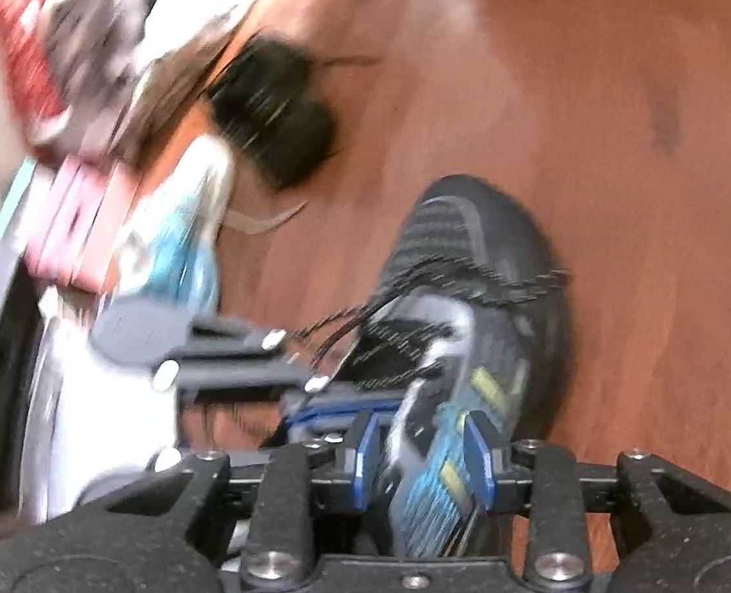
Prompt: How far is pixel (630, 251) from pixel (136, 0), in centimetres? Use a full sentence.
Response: Going straight from pixel (630, 251) to pixel (136, 0) covers 99 cm.

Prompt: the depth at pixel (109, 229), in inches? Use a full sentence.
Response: Pixel (109, 229) sits 33 in from the camera.

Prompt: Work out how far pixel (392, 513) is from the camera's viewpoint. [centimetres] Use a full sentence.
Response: The camera is separated from pixel (392, 513) by 17 cm.

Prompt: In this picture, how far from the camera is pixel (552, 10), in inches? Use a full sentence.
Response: The estimated depth of pixel (552, 10) from the camera is 12 in.

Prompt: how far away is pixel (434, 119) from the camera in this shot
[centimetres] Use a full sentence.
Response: The distance between the lens and pixel (434, 119) is 36 cm.

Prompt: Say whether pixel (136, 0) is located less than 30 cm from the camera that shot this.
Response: Nope

